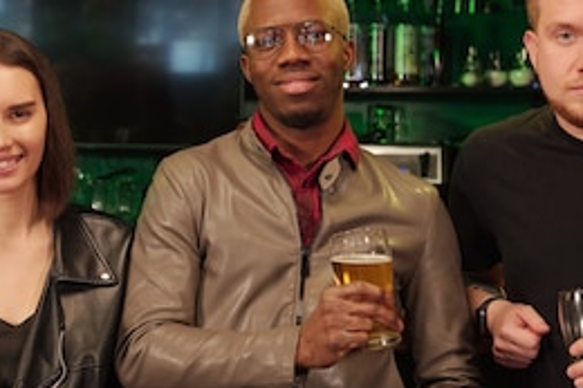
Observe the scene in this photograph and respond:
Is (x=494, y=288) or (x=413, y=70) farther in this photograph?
(x=413, y=70)

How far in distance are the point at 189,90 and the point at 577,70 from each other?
393cm

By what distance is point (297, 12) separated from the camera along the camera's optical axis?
229 centimetres

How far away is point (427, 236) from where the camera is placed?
7.68ft

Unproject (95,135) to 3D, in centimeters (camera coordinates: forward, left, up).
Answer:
(596, 84, 25)

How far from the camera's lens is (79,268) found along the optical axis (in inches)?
92.9

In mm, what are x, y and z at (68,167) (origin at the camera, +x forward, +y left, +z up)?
(2479, 400, 49)

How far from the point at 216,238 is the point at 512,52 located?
4.31 metres

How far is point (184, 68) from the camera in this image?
603cm

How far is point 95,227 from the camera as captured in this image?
2422 millimetres

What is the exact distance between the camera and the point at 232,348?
2.18 meters

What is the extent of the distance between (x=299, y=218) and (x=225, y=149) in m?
0.18

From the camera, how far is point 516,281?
228 centimetres

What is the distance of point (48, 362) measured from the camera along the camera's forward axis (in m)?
2.30

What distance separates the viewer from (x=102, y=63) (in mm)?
6002

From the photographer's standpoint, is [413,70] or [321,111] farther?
[413,70]

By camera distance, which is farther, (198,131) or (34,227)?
(198,131)

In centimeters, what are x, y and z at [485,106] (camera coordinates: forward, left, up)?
(643, -87, 39)

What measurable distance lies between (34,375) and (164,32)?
12.7ft

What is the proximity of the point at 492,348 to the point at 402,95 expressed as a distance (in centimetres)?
389

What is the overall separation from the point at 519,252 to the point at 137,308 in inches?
24.5
